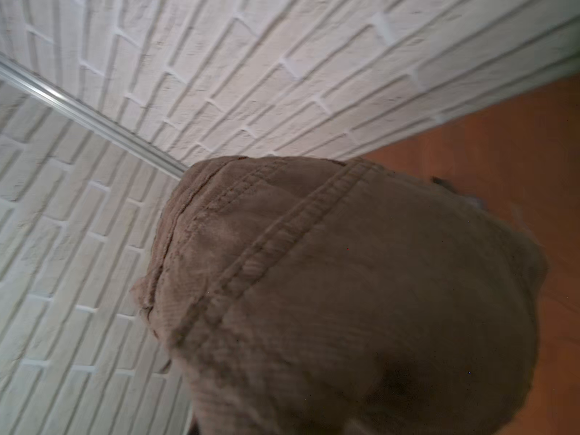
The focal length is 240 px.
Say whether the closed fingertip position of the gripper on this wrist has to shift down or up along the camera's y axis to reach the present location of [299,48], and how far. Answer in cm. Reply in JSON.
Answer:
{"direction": "up", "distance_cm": 29.1}

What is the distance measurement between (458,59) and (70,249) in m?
0.825

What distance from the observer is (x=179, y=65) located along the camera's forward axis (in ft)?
1.398

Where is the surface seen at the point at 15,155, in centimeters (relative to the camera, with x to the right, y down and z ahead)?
(-63.5, -13.4, 47.5)

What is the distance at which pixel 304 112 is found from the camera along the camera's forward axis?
48.0 centimetres

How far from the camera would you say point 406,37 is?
1.140 ft

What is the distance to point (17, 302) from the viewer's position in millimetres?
450

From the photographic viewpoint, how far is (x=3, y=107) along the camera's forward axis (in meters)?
0.469

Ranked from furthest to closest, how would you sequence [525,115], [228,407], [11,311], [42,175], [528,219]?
[42,175] → [11,311] → [525,115] → [528,219] → [228,407]

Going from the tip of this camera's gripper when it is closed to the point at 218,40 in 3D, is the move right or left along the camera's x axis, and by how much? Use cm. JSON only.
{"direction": "left", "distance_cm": 10.2}

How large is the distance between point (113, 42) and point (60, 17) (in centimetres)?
9.1

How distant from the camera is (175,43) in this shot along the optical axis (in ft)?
1.280

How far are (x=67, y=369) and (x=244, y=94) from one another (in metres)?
0.693

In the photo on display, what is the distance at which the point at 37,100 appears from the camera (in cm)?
51.6

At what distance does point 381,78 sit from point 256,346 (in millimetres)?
439

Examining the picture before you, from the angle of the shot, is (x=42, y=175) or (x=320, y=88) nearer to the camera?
(x=320, y=88)

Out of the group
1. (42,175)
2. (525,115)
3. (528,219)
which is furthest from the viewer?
(42,175)

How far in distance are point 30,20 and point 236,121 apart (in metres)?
0.416

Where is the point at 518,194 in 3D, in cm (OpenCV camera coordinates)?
(27.4, -2.7, 34.1)

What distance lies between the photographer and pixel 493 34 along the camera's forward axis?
333 millimetres

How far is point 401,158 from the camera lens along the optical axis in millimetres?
468

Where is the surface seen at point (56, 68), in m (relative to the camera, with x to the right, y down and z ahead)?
(-0.523, -0.313, 0.470)

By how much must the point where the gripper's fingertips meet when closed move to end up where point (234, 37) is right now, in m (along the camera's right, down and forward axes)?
(-0.074, -0.314, 0.275)

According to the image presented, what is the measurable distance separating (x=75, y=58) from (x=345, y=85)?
1.798ft

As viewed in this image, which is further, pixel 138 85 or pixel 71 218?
pixel 71 218

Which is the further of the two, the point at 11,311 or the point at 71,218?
the point at 71,218

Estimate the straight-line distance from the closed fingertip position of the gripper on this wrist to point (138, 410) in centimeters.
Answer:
75.0
